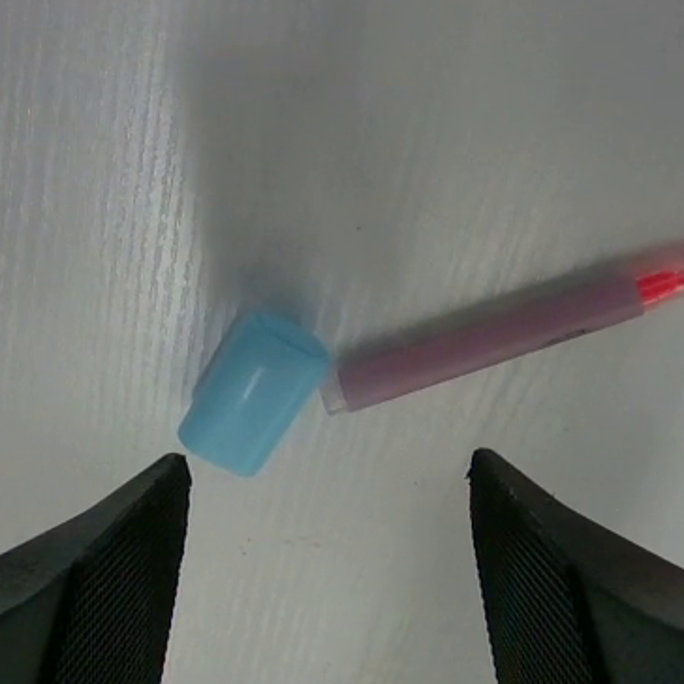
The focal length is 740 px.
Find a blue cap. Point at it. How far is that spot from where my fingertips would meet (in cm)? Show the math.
Where the fingertips would meet: at (323, 467), depth: about 14.9 cm
Blue cap: at (269, 363), depth: about 17.7 cm
Ahead = object depth - fingertip depth = 17.7 - 14.9 = 2.8 cm
Right of the fingertips: about -1.3 cm
Down from the fingertips: about -2.1 cm
Total distance = sqrt(ahead^2 + right^2 + down^2) = sqrt(2.8^2 + (-1.3)^2 + (-2.1)^2) = 3.7 cm
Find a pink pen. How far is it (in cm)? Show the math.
Position in the image: (615, 295)
Opposite edges: (522, 301), (538, 347)
Span in the image = sqrt((538 - 522)^2 + (347 - 301)^2) = 49 px
Actual span: about 1.2 cm
Distance from the camera = focal length * actual span / span in the image = 740 * 1.2 / 49 = 18.1 cm
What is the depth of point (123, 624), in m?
0.100
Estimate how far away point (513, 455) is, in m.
0.206
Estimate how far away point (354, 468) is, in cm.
20.8
